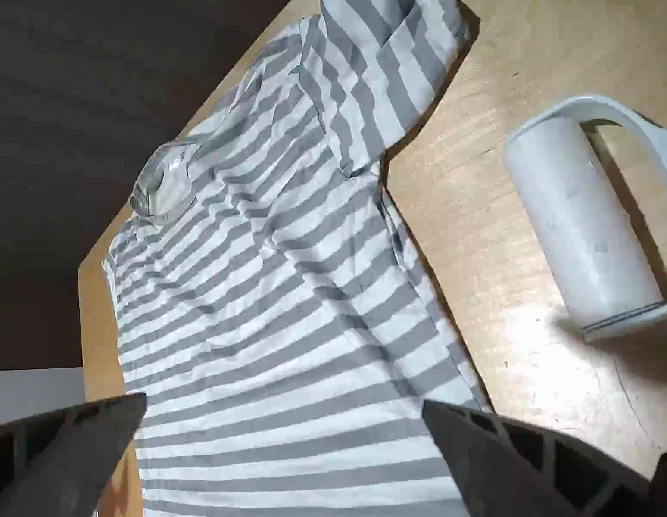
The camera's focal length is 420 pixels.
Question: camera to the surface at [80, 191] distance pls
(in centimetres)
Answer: approximately 149.8 centimetres

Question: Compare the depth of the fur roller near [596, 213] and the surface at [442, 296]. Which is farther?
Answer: the surface at [442, 296]

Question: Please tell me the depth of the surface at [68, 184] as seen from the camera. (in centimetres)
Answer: approximately 144.2 centimetres

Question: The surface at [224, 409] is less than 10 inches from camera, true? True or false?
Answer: false

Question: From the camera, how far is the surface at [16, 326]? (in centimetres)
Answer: approximately 198.5 centimetres

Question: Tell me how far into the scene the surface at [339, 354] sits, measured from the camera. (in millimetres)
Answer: approximately 332 millimetres

